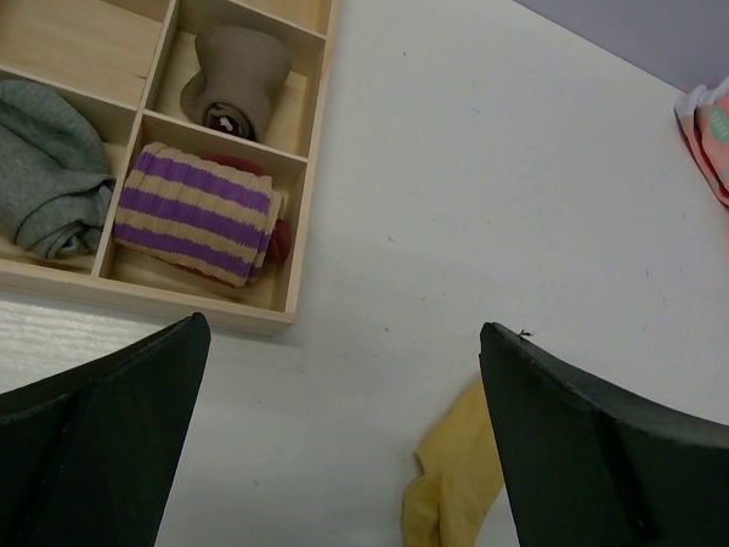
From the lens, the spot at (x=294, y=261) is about 30.1 cm away.
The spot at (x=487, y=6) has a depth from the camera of 52.5 cm.
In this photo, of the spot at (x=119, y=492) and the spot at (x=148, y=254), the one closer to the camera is the spot at (x=119, y=492).
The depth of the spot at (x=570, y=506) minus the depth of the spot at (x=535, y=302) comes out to -35.5 cm.
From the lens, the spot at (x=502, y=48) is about 51.6 cm away.
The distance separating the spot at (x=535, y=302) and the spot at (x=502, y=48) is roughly 28.2 cm.
